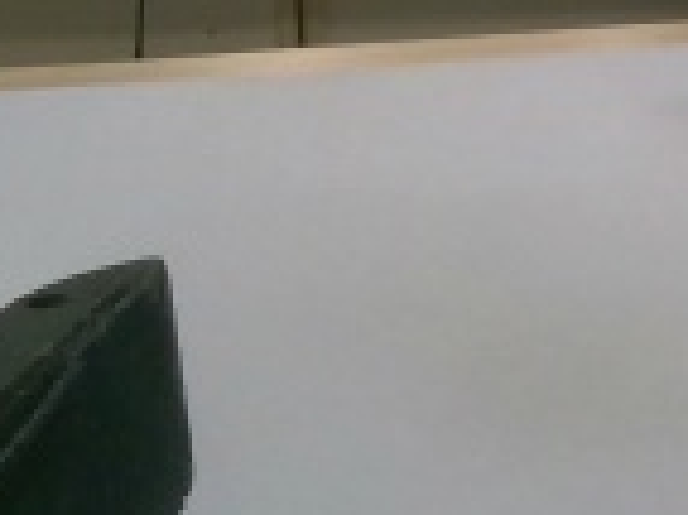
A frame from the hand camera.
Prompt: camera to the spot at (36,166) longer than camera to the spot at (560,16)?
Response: no

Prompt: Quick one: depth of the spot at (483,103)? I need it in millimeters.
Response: 424 millimeters

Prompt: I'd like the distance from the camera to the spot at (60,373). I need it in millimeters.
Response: 80 millimeters

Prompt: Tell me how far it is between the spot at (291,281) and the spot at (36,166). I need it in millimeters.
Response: 120 millimeters

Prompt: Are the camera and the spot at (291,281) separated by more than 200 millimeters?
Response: yes

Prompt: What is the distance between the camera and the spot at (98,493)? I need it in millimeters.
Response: 83 millimeters

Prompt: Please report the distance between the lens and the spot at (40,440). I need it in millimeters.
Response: 76 millimeters

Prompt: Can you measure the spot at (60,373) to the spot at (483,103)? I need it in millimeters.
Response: 360 millimeters

